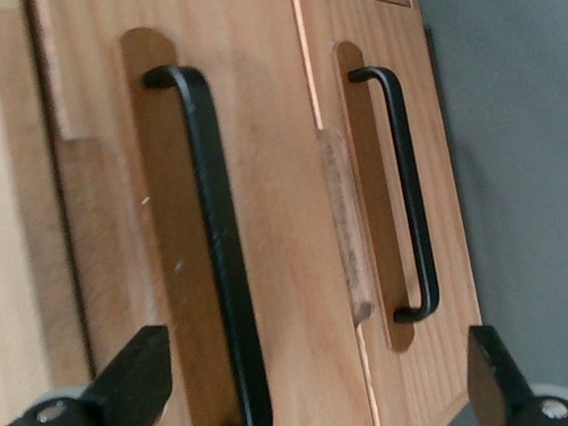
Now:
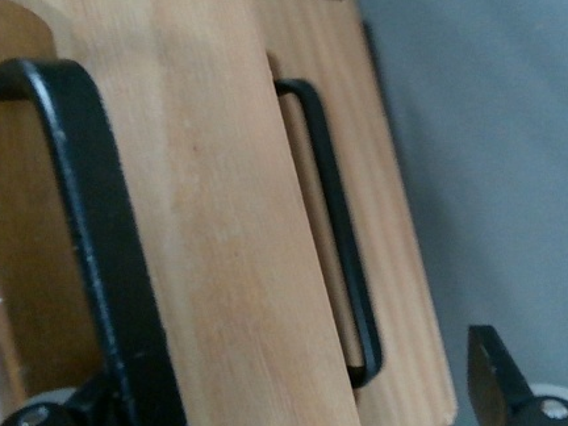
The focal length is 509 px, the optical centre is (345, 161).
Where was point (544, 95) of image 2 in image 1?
out of view
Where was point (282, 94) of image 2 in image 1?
[364, 80]
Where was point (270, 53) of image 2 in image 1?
[354, 47]
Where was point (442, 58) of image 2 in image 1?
[493, 59]
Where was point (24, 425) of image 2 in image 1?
on the gripper
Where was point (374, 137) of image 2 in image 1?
[431, 124]
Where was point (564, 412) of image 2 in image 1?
on the gripper
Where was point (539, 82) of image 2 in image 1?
out of view
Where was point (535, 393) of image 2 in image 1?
on the gripper
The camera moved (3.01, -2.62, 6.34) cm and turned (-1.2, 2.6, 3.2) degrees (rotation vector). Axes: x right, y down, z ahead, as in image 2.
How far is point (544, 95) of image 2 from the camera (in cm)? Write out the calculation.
Same point in image 1: out of view, so can't triangulate
Estimated depth ~ 32.0 cm
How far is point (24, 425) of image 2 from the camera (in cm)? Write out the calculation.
Same point in image 1: it moves with the camera, so can't triangulate
Estimated depth ~ 9.3 cm
